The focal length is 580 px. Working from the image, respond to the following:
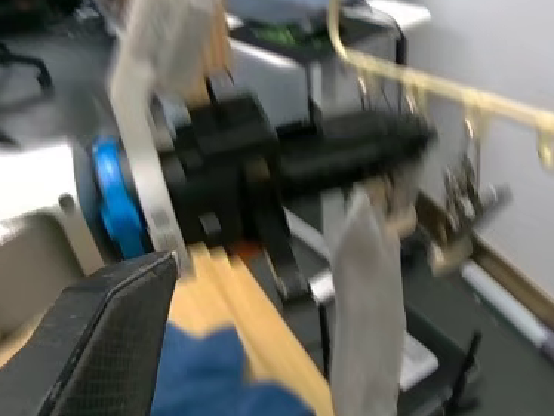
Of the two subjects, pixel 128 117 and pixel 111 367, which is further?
pixel 128 117

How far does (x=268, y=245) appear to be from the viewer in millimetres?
223

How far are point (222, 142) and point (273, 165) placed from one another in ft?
0.065

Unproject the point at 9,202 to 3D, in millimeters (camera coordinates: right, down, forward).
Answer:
(-88, -2, 199)

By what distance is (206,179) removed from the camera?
210 millimetres

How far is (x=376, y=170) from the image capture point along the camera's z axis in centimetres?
23.1

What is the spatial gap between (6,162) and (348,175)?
12.4 cm

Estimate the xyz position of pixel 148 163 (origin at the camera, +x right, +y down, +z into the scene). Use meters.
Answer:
(-0.043, -0.015, 0.204)

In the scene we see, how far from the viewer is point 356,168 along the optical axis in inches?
8.88

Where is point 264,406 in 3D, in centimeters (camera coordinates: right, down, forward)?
(-0.8, 13.4, 39.6)

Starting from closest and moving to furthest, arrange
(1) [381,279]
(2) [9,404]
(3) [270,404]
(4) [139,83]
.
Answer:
(2) [9,404]
(4) [139,83]
(1) [381,279]
(3) [270,404]

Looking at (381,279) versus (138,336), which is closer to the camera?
(138,336)

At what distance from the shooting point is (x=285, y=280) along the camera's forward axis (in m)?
0.221

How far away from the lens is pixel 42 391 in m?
0.065

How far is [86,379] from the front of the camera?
0.070m

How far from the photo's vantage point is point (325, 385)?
1.361ft

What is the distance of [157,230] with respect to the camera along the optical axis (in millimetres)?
208

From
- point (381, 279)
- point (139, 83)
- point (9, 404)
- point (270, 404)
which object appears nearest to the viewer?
point (9, 404)

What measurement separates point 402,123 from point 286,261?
0.074 m

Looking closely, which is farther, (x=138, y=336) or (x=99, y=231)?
(x=99, y=231)

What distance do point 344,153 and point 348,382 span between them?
157 millimetres

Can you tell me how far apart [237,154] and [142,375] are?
12.9cm
